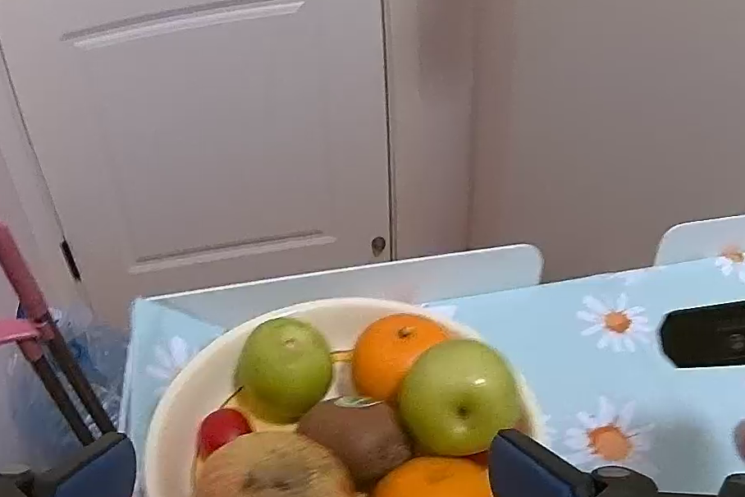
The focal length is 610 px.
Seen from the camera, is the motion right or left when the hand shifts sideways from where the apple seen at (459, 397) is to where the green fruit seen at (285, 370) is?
Left.
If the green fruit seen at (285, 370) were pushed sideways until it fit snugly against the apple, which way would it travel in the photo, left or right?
Right.
